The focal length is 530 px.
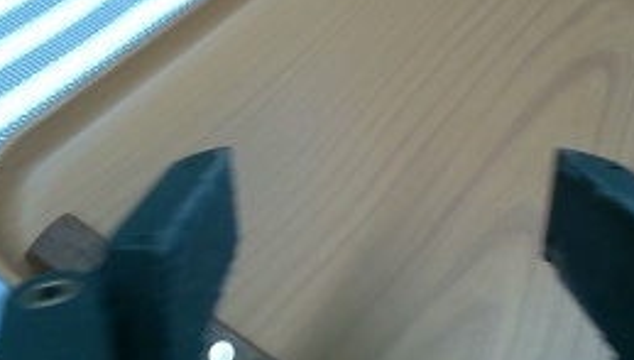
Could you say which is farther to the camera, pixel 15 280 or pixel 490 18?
pixel 490 18

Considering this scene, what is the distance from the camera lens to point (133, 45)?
0.206 meters

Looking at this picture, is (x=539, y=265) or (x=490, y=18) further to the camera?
(x=490, y=18)

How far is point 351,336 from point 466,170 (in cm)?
7.2

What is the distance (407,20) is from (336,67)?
44 millimetres

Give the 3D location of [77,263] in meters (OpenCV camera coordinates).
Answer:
(-0.063, 0.022, 0.145)

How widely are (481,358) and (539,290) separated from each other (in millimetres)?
31

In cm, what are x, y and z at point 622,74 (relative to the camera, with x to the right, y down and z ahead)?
(13.2, -4.5, 22.0)

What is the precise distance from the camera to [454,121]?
0.644 ft

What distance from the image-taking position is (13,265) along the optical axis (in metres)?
0.145

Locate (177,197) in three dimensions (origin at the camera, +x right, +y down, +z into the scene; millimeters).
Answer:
(-21, 2, 81)

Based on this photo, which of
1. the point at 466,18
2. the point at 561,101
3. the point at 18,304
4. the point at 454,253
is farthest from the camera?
the point at 466,18

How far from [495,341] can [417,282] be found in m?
0.028

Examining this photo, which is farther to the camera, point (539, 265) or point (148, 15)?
point (148, 15)

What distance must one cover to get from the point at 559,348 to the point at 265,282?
0.289ft

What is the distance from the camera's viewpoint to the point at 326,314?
0.503ft

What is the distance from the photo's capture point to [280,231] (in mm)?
166

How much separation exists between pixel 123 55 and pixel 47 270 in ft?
0.254

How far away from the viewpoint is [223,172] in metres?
0.093

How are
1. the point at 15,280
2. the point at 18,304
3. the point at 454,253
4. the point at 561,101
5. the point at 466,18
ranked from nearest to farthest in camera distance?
the point at 18,304
the point at 15,280
the point at 454,253
the point at 561,101
the point at 466,18

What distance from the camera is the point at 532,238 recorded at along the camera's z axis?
17.3cm

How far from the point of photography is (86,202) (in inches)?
6.48

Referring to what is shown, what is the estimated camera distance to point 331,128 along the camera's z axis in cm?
18.9
